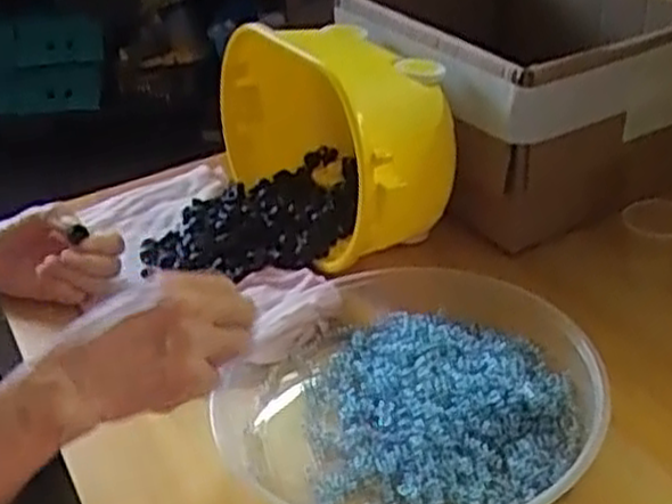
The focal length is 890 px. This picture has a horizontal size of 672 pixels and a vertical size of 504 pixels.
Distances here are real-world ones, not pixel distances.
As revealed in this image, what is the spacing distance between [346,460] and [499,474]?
89 millimetres

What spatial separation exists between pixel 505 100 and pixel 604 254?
134 millimetres

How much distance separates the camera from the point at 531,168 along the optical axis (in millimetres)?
662

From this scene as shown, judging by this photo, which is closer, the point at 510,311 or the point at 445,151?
the point at 510,311

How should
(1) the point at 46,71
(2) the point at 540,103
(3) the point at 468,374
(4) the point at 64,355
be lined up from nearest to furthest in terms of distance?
(4) the point at 64,355 → (3) the point at 468,374 → (2) the point at 540,103 → (1) the point at 46,71

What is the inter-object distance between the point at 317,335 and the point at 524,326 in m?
0.143

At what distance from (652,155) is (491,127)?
6.13 inches

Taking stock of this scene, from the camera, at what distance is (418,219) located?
26.61 inches

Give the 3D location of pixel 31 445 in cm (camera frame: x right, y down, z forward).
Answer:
(-15.3, 9.7, 44.3)

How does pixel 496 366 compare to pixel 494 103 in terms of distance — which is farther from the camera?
pixel 494 103

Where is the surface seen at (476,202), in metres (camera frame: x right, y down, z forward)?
(0.109, -0.038, 0.688)

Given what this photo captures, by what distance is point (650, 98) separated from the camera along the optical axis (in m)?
0.682

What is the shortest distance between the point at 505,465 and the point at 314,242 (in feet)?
0.869

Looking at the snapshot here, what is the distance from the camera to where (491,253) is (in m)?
0.699

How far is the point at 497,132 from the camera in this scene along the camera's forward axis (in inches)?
25.70

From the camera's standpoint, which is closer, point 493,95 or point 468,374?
point 468,374

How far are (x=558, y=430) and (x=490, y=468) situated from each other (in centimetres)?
5.0

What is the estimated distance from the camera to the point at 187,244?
2.375ft

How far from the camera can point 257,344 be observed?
1.985 feet

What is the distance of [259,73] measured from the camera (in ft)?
2.505

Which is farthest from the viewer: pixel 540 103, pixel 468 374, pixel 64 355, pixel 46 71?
pixel 46 71

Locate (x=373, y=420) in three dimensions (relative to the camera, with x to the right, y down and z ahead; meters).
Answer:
(0.023, 0.103, 0.541)

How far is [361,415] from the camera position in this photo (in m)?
0.546
